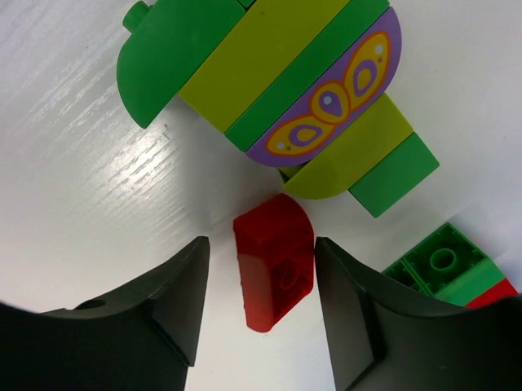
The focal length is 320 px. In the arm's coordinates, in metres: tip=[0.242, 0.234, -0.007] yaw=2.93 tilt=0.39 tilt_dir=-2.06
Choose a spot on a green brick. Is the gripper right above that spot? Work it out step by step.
Green brick: at (410, 162)
Where the gripper would land: (260, 245)
Offset right in the picture ≈ 0.054 m
Offset up in the picture ≈ 0.045 m
Picture right, in the arm's axes = (cos(yaw), sin(yaw)) = (cos(2.93), sin(2.93)) = (-0.978, 0.210)
Picture up, in the arm's axes = (-sin(yaw), cos(yaw)) = (-0.210, -0.978)
Move = offset right * picture right + offset up * picture up = 0.054 * (-0.978, 0.210) + 0.045 * (-0.210, -0.978) = (-0.062, -0.033) m
Goal = tip + move = (0.242, 0.234) + (-0.062, -0.033) = (0.180, 0.201) m
Distance to move = sqrt((-0.062)^2 + (-0.033)^2) = 0.070 m
Lined up (within 0.02 m)? 0.070 >= 0.02, so no
